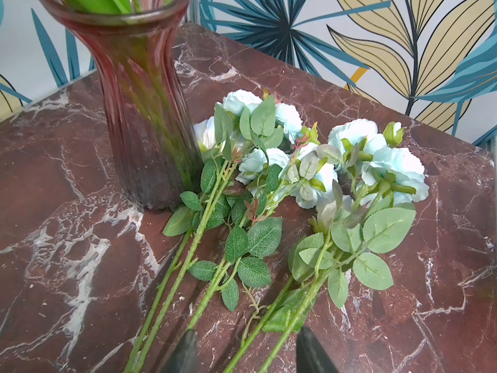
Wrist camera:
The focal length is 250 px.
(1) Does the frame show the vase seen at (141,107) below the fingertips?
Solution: No.
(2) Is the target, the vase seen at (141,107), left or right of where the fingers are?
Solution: Horizontally, the vase seen at (141,107) is offset from the gripper to the left.
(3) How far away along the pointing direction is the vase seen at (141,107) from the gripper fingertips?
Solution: The approach depth from the fingertips to the vase seen at (141,107) is about 17.9 cm.
